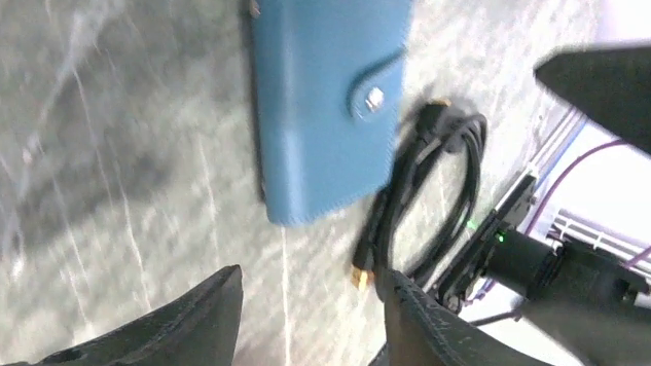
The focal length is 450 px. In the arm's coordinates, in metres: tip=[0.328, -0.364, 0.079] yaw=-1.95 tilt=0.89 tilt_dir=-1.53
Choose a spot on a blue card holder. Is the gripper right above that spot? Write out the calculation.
Blue card holder: pixel (329, 19)
Spot straight below the gripper: (205, 212)
Gap right in the picture ≈ 0.043 m
Gap up in the picture ≈ 0.072 m
Picture right, in the arm's axes = (cos(yaw), sin(yaw)) = (cos(-1.95), sin(-1.95)) = (-0.370, -0.929)
Picture up, in the arm's axes = (-sin(yaw), cos(yaw)) = (0.929, -0.370)
Move = gap right × picture right + gap up × picture up = 0.043 × (-0.370, -0.929) + 0.072 × (0.929, -0.370) = (0.051, -0.067) m
Goal = tip + move = (0.328, -0.364) + (0.051, -0.067) = (0.379, -0.431) m
Length of the move = √(0.051² + (-0.067)²) = 0.084 m
Lined up (within 0.02 m)? 0.084 ≥ 0.02, so no
